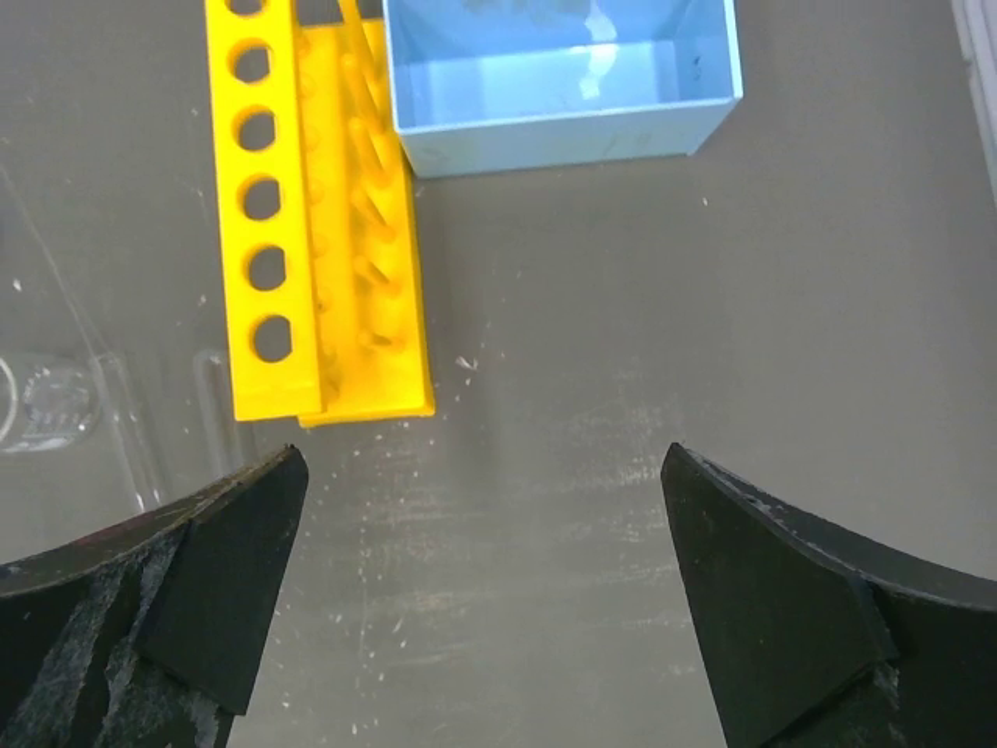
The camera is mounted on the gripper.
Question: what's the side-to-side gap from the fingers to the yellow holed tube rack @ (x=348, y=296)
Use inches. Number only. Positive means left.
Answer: 3.1

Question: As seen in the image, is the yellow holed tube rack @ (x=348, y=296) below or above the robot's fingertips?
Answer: Above.

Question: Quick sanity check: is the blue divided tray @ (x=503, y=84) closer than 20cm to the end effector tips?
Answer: No.

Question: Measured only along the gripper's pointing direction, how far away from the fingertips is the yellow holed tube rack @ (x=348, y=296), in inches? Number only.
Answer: 6.6

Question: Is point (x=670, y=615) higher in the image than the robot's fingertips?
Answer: No.

